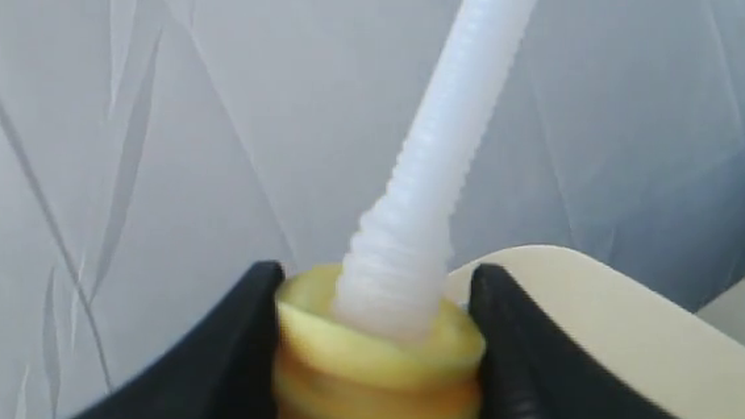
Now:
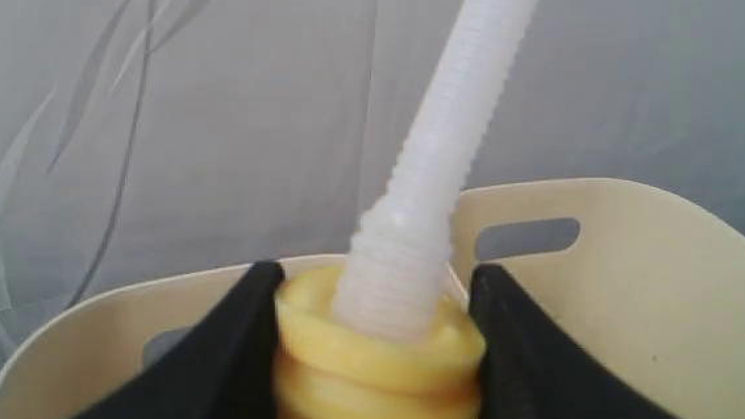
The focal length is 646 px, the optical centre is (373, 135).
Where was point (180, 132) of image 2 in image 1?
[142, 348]
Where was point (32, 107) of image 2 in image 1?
[14, 380]
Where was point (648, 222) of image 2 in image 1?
[549, 272]
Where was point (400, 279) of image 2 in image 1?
moved
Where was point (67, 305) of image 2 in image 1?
out of view
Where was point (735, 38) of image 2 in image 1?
[608, 55]
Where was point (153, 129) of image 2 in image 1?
[118, 356]
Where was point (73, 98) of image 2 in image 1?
[42, 360]
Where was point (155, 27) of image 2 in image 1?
[80, 280]
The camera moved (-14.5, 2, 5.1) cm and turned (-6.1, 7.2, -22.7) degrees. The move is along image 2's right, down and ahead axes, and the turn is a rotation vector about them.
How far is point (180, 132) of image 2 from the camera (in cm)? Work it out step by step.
In image 1: (142, 348)
Lens distortion: small
Corrected for the turn = (142, 348) rotated by (6.1, -7.2, 22.7) degrees = (-1, 162)
Parallax in x = -1 - 180 = -181 px
Pixels from centre = -1 - 373 = -374 px
Depth = (focal length · move right - pixels from centre · move ahead) / parallax = (646 · (-14.5) - (-374) · 5.1) / (-181) = (-9367 - (-1907.4)) / (-181) = -7459.6 / (-181) = 41.2 cm
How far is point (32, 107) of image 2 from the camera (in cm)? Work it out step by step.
In image 1: (14, 380)
Lens distortion: small
Corrected for the turn = (14, 380) rotated by (6.1, -7.2, 22.7) degrees = (-149, 142)
Parallax in x = -149 - 32 = -181 px
Pixels from centre = -149 - 373 = -522 px
Depth = (focal length · move right - pixels from centre · move ahead) / parallax = (646 · (-14.5) - (-522) · 5.1) / (-181) = (-9367 - (-2662.2)) / (-181) = -6704.8 / (-181) = 37.0 cm
